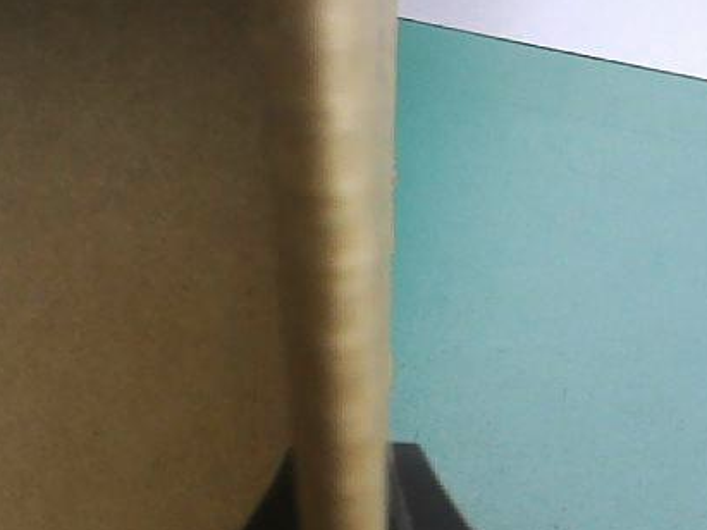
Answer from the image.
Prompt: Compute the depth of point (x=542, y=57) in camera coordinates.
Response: 56.6 cm

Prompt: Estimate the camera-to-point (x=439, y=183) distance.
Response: 51.9 cm

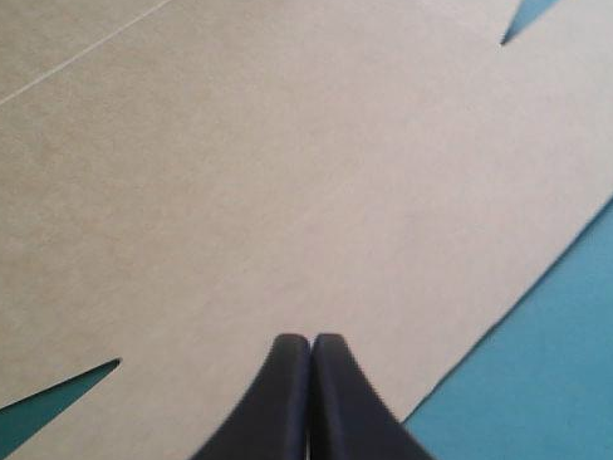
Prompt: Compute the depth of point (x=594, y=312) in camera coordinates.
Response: 29.1 cm

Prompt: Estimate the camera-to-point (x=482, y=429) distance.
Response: 25.7 cm

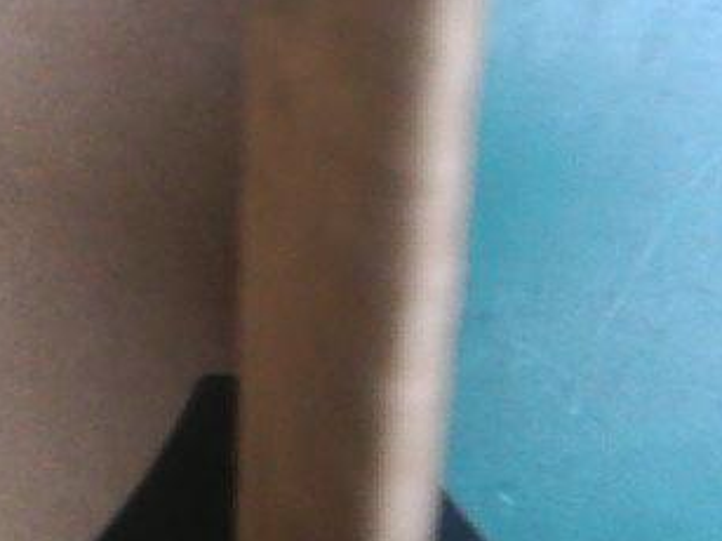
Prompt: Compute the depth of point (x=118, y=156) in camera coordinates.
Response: 13.6 cm

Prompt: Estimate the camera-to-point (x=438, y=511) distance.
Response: 9.4 cm

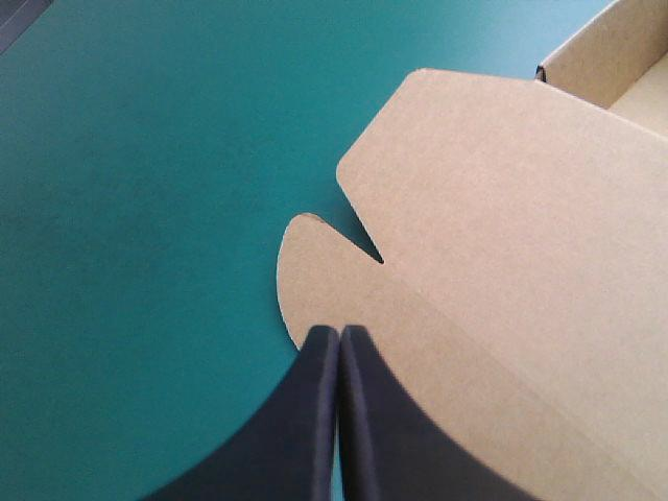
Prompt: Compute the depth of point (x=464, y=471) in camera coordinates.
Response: 6.6 cm

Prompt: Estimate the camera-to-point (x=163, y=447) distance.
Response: 33.5 cm

